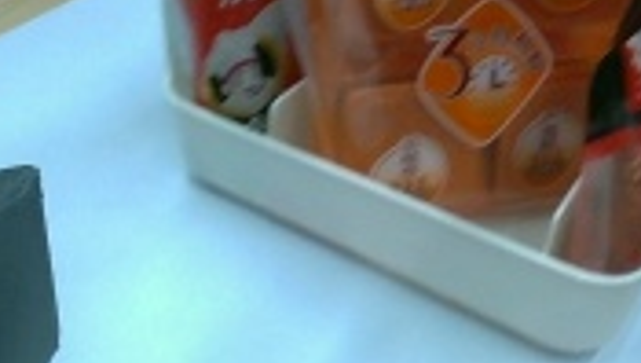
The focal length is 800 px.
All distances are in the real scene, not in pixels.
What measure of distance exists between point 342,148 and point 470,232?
6.9 centimetres

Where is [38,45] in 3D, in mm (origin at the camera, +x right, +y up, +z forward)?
(-171, 81, 492)

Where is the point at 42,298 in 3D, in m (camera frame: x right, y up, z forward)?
(-0.034, -0.014, 0.096)

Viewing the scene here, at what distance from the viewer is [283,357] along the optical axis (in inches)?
12.05

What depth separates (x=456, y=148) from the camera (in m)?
0.334

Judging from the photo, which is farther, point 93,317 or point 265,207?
point 265,207

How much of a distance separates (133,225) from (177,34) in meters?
0.088

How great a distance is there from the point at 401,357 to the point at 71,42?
0.307 meters

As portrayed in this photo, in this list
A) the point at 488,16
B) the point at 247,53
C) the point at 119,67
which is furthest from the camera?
the point at 119,67

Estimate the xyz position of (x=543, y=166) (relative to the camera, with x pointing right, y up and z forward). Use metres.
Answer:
(0.098, 0.006, 0.351)

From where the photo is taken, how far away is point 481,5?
31.2 centimetres

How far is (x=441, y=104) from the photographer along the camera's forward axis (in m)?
0.325

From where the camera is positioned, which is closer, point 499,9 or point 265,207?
point 499,9

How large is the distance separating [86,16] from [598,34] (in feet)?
1.087

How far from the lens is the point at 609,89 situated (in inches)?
10.36

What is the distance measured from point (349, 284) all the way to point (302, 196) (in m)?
0.043

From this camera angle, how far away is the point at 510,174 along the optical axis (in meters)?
0.347

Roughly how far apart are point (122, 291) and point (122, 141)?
0.362 ft

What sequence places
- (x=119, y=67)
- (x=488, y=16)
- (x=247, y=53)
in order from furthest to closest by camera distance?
(x=119, y=67), (x=247, y=53), (x=488, y=16)

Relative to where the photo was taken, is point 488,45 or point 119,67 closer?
point 488,45

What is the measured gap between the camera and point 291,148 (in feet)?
1.071

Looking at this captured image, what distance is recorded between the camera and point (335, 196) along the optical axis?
0.326 meters

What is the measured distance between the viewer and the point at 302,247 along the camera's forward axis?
357 millimetres
